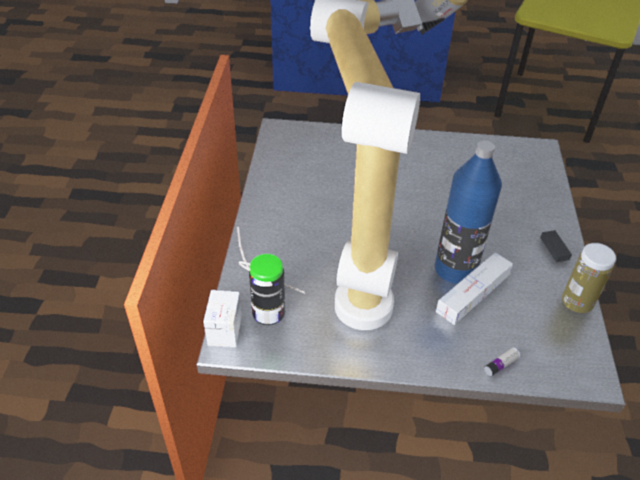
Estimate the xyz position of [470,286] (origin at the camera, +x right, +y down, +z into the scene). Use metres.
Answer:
(0.290, 0.090, 1.287)

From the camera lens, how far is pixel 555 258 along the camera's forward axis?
4.544 feet

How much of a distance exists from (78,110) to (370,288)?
211.5 centimetres

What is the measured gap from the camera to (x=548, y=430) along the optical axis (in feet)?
6.048

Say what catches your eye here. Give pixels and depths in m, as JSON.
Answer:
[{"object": "block", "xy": [555, 246], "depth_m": 1.392}, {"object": "box", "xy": [474, 288], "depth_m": 1.284}]

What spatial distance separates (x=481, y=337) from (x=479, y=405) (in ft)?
2.374

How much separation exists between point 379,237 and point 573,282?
0.418 meters

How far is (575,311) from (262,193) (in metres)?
0.707

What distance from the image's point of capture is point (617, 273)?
2260 mm

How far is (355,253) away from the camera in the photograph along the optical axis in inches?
45.16

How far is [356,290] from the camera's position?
1.213m

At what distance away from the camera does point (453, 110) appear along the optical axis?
2.914 meters

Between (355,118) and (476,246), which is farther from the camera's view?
(476,246)

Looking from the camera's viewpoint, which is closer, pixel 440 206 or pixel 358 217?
pixel 358 217

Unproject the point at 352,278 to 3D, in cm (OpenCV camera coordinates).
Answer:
(5.7, 6.8, 117.8)

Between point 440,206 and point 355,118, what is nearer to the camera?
point 355,118

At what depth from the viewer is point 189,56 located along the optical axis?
125.32 inches

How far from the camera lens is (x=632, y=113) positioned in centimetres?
292.7
